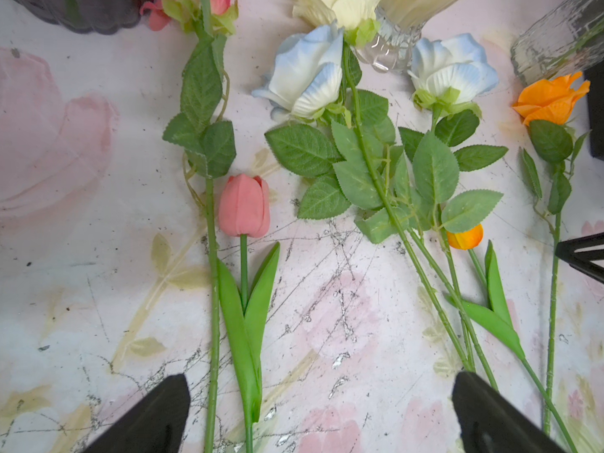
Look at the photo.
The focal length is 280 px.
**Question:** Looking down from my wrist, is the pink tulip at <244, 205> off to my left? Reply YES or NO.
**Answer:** YES.

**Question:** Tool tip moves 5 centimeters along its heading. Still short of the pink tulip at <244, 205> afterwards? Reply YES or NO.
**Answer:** YES.

